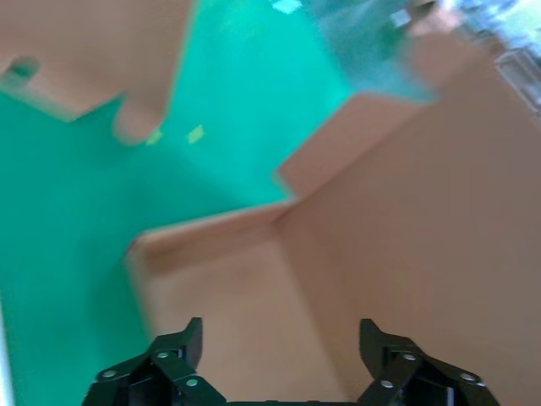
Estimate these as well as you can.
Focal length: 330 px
what is distance of the spot at 213,186 to the camera

371 mm

Tell me the distance from the camera to the spot at 350,106.

261 mm

How far away does the spot at 24,381 sit from the point where this was shot?

219 mm

Depth estimate for the spot at 62,271, please.

257 mm

Depth reading at the spot at 235,121?

432 mm

I want to know how far the spot at 221,229 is from the camera.

332 mm

Depth to the spot at 92,124, please.

322 mm

